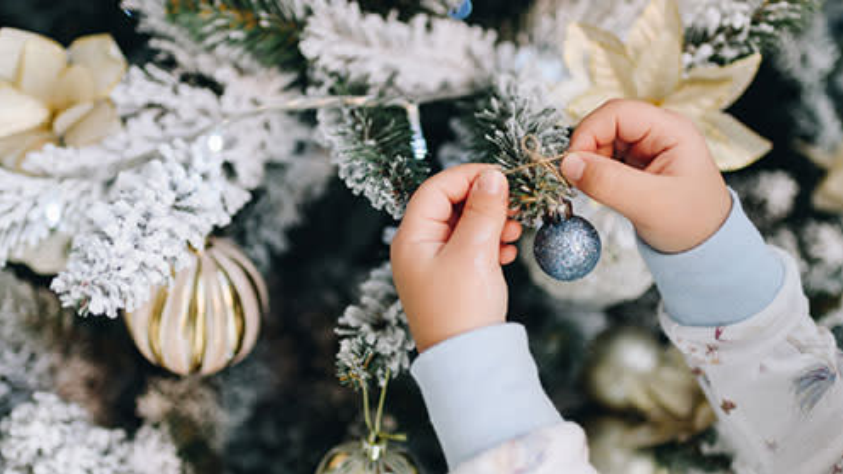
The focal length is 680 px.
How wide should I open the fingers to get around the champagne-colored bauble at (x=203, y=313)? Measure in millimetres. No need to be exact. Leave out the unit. 85
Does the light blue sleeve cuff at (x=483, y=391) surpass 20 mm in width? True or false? true
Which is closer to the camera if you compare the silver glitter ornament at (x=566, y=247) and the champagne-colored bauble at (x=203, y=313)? silver glitter ornament
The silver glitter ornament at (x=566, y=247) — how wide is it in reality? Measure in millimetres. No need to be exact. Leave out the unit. 30
